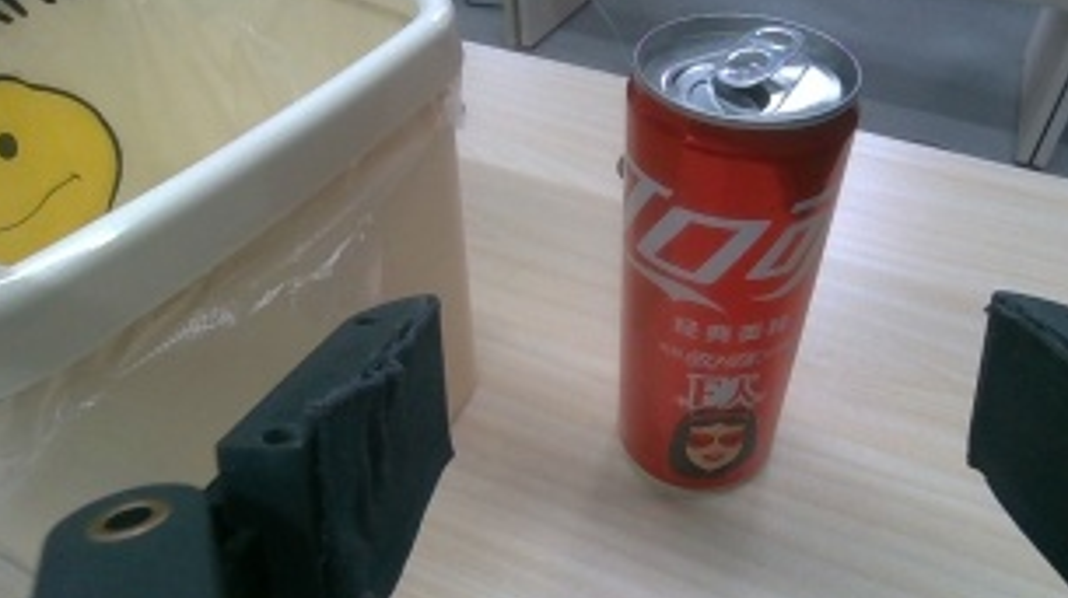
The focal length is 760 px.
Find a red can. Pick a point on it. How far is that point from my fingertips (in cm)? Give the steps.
Where the fingertips would meet: pixel (699, 327), depth ≈ 11.2 cm
Red can: pixel (737, 250), depth ≈ 18.4 cm
Forward = object depth - fingertip depth = 18.4 - 11.2 = 7.2 cm
Right of the fingertips ≈ 1.5 cm
Down from the fingertips ≈ -1.4 cm
Total distance = √(forward² + right² + down²) = √(7.2² + 1.5² + (-1.4)²) = 7.5 cm
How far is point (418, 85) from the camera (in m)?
0.187
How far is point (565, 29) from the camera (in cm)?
190.1
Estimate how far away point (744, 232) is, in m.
0.180
